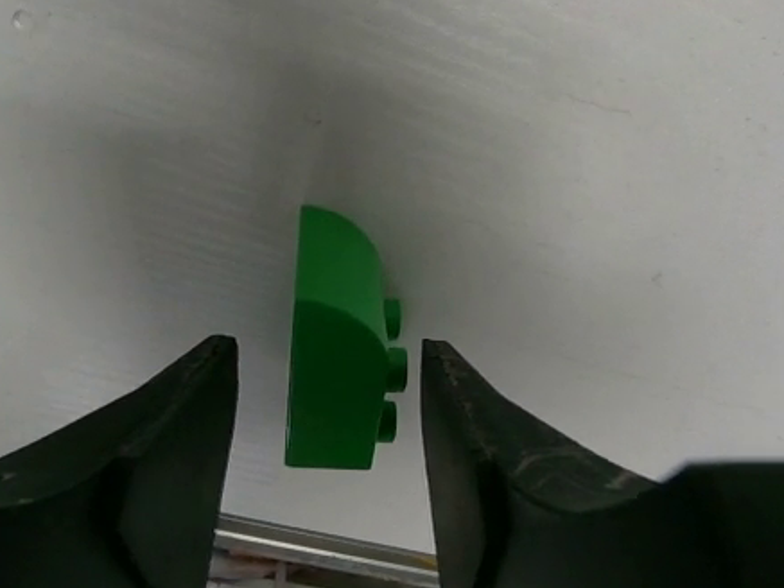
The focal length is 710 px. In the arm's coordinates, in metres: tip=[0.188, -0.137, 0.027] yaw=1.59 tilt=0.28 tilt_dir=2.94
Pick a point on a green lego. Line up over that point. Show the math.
Green lego: at (338, 341)
Spot straight below the gripper: (325, 354)
Offset right in the image ≈ 0.002 m
Offset up in the image ≈ 0.013 m
Image right, in the arm's axes = (cos(yaw), sin(yaw)) = (cos(1.59), sin(1.59)) = (-0.019, 1.000)
Image up, in the arm's axes = (-sin(yaw), cos(yaw)) = (-1.000, -0.019)
Move = offset right × image right + offset up × image up = 0.002 × (-0.019, 1.000) + 0.013 × (-1.000, -0.019) = (-0.013, 0.002) m
New position = tip + move = (0.188, -0.137) + (-0.013, 0.002) = (0.175, -0.135) m
Distance to move = √((-0.013)² + 0.002²) = 0.013 m
Lined up before moving (within 0.02 m)? 0.013 < 0.02, so yes
